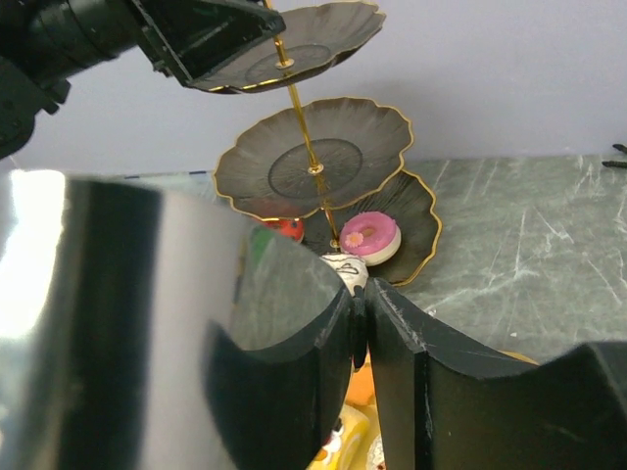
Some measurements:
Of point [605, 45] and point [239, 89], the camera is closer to point [239, 89].
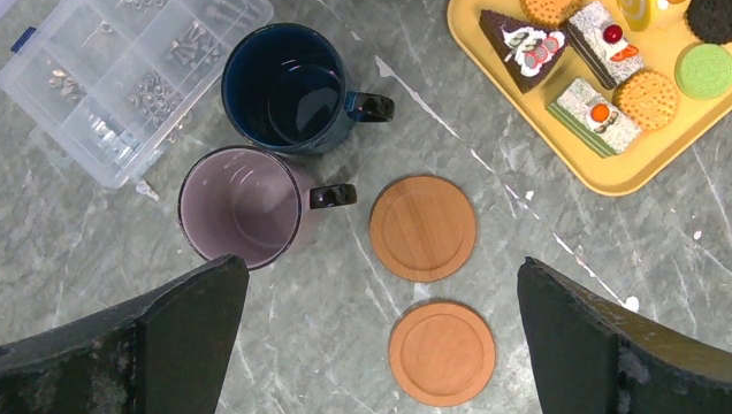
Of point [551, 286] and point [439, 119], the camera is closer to point [551, 286].
